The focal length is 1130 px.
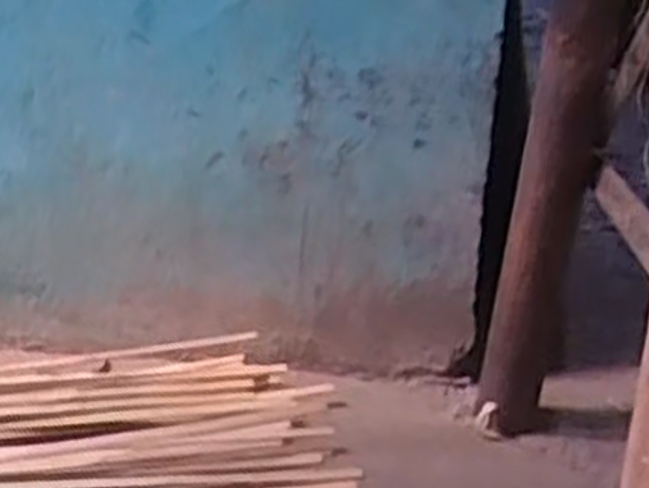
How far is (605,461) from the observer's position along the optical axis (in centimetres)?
108.3

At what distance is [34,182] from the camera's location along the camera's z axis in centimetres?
110.0

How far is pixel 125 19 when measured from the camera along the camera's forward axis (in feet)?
3.31

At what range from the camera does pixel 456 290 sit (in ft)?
3.80

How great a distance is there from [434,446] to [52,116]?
0.48 m

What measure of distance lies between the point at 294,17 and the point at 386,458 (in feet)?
1.34

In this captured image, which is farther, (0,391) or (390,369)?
(390,369)

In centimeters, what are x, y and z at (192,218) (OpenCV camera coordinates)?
(-12.9, -2.4, 111.0)

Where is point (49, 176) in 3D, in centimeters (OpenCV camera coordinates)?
(-26.5, -6.5, 109.5)

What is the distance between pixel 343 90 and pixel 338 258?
0.18 metres

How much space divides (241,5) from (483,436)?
0.48m

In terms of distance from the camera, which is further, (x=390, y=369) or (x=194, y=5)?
(x=390, y=369)

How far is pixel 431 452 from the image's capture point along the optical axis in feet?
3.51

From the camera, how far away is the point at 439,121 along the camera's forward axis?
3.560 ft

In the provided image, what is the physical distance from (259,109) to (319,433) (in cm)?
30.9

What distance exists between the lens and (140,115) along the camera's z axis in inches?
41.51

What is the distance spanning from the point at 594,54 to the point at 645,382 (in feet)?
1.18

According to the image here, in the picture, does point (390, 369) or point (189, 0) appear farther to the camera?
point (390, 369)

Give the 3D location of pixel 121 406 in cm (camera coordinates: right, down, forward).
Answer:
(-18.8, 15.0, 104.6)

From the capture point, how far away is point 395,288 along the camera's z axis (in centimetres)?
115.5

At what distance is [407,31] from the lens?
1017 mm
